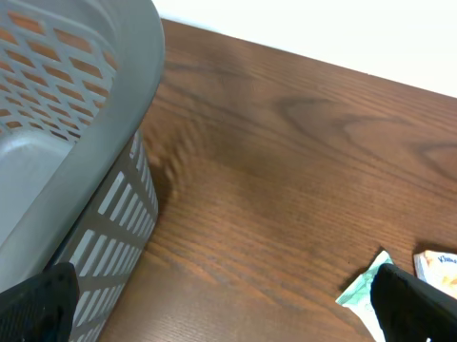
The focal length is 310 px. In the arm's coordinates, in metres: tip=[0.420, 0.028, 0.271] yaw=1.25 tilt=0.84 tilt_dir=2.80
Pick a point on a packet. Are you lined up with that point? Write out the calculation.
Packet: pixel (355, 298)
Where the gripper would land if lowered vertically: (214, 291)
Error right in the image ≈ 0.156 m
Error up in the image ≈ -0.007 m
Image right, in the arm's axes = (cos(yaw), sin(yaw)) = (cos(1.25), sin(1.25)) = (0.315, 0.949)
Image up, in the arm's axes = (-sin(yaw), cos(yaw)) = (-0.949, 0.315)
Move = error right × image right + error up × image up = 0.156 × (0.315, 0.949) + (-0.007) × (-0.949, 0.315) = (0.056, 0.146) m
Goal = tip + move = (0.420, 0.028) + (0.056, 0.146) = (0.476, 0.174) m
Distance to move = √(0.056² + 0.146²) = 0.156 m
Lined up (within 0.02 m)? 0.156 ≥ 0.02, so no
